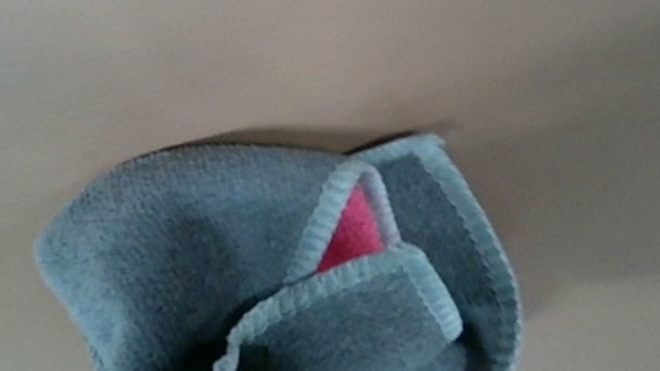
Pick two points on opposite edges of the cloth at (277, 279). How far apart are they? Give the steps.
True size ≈ 12.8 cm
Edges: (38, 245), (520, 314)
Apparent size = √((520 − 38)² + (314 − 245)²) = 487 px
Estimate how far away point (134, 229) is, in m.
0.16
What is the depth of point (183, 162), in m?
0.17
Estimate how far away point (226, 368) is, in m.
0.14
